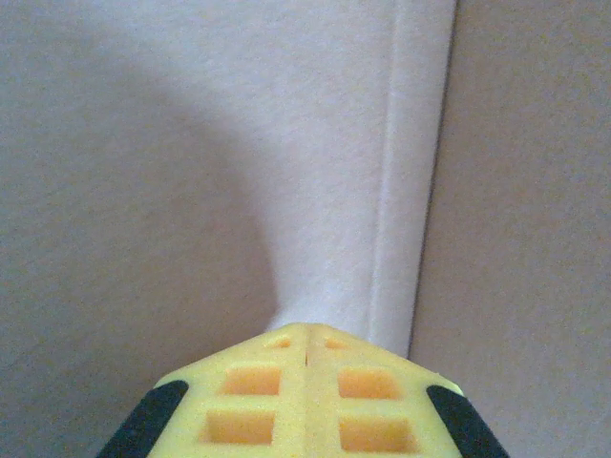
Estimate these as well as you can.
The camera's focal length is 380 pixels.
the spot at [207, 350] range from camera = 87 mm
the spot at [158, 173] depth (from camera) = 67 mm
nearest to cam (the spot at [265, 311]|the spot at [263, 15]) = the spot at [263, 15]
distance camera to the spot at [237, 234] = 85 mm
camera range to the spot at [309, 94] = 91 mm
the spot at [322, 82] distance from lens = 94 mm
